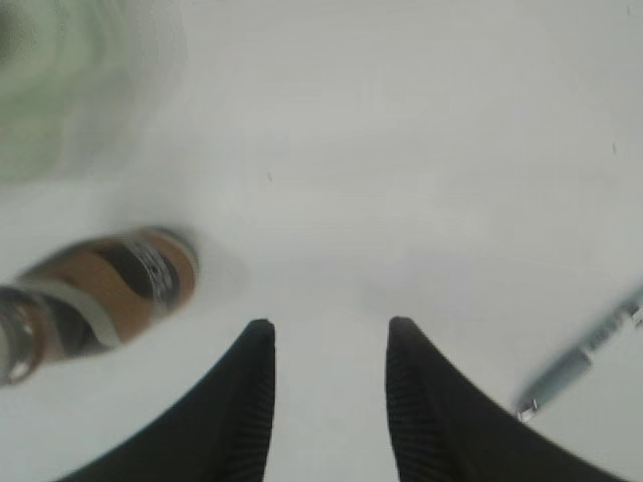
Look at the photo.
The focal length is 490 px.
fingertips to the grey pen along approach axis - 14.0 cm
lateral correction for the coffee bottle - left
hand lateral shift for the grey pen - right by 14.2 cm
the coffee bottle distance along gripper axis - 8.4 cm
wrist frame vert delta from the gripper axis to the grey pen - down by 10.7 cm
